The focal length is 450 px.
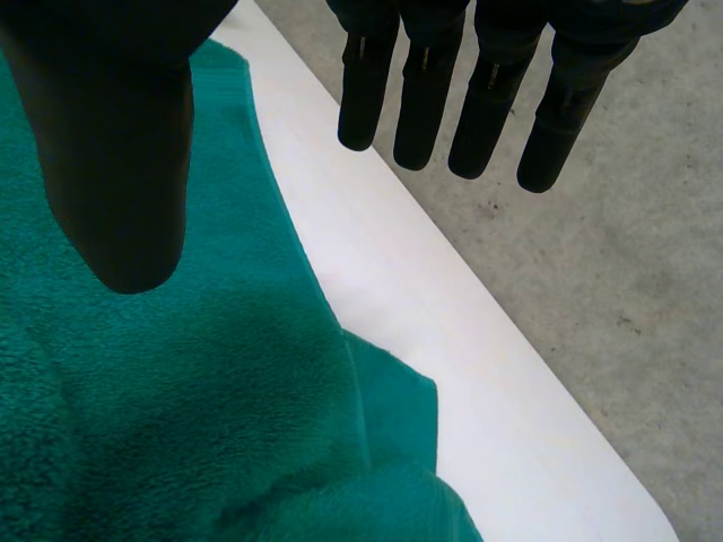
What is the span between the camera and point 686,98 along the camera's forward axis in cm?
43.8

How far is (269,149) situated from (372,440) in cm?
31.6

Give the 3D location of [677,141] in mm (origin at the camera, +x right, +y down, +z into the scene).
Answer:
(327, -129, 450)

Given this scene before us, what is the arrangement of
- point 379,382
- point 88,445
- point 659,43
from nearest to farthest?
point 88,445 → point 379,382 → point 659,43

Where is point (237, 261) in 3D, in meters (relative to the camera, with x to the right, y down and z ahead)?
(-0.077, -0.004, 0.286)

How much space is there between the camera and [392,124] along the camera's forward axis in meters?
0.633

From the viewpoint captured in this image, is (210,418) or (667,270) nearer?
(210,418)

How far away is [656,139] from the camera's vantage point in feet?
1.512

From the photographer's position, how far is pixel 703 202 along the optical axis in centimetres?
44.9

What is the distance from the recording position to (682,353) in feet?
1.602

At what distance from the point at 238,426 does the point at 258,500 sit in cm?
3.4

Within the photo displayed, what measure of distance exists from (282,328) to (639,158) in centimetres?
43.2

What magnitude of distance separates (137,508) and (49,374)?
0.214 feet

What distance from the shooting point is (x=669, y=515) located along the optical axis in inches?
20.94

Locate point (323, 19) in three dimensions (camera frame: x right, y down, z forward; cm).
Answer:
(-5.0, -36.6, 65.3)

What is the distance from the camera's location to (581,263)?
1.737 ft

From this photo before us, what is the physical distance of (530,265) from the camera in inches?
22.16

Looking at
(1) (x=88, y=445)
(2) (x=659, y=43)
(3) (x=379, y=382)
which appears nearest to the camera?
(1) (x=88, y=445)

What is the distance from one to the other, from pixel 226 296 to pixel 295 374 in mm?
61

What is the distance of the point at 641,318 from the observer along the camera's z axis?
0.505 meters

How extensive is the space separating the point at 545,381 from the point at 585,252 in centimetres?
16.3

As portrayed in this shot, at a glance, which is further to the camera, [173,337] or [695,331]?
[695,331]

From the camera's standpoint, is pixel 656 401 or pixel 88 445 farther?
pixel 656 401
